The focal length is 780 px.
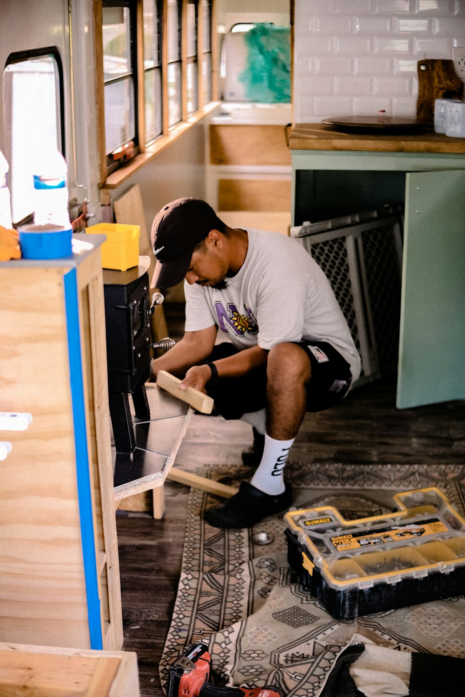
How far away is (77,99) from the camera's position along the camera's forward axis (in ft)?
10.3

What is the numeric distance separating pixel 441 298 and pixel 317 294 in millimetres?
1069

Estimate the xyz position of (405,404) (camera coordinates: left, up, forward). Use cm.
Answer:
(-82, -27, 372)

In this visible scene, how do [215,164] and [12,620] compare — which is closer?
[12,620]

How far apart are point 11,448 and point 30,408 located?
0.29 feet

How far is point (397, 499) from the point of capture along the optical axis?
8.54 feet

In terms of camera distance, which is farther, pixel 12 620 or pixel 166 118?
pixel 166 118

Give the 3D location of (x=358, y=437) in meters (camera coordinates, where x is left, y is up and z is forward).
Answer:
(-0.55, -0.39, 3.43)

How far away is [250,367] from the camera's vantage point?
2809mm

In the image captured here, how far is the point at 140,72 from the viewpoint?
14.3 ft

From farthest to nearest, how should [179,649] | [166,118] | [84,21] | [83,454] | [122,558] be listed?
[166,118], [84,21], [122,558], [179,649], [83,454]

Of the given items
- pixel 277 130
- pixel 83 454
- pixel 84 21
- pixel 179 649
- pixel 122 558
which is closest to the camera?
pixel 83 454

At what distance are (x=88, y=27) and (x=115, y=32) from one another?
3.01ft

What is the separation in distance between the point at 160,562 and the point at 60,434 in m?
1.18

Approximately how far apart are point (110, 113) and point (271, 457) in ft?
6.93

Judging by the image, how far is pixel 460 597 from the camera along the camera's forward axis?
2.32 metres

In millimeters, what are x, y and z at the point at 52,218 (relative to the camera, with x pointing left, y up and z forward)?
(354, 256, 1532)

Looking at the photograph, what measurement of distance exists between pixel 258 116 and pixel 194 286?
4545 mm

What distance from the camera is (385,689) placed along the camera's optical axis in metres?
1.90

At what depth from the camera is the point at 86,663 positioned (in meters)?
1.36

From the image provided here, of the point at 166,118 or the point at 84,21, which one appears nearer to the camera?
the point at 84,21

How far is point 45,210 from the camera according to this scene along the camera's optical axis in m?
1.53

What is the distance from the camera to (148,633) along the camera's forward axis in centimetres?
221
